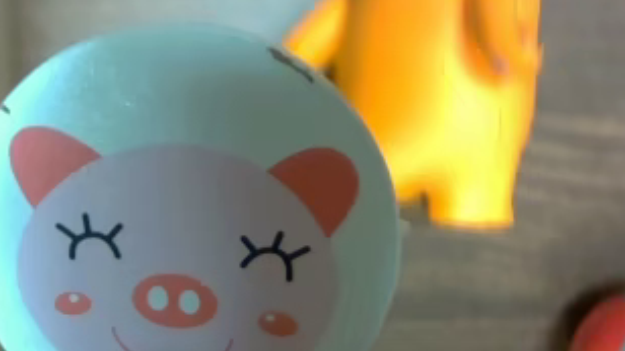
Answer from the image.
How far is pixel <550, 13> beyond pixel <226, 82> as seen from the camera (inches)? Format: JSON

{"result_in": 7.1}

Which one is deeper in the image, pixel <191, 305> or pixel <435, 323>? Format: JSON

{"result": "pixel <435, 323>"}

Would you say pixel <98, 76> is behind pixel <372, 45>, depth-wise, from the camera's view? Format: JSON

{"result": false}

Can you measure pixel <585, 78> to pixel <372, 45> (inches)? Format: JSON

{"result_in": 3.8}

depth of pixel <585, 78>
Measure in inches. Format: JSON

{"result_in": 10.4}

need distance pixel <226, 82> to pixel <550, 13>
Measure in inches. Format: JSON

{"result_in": 8.1}

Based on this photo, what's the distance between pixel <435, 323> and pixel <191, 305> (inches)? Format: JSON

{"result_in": 7.9}

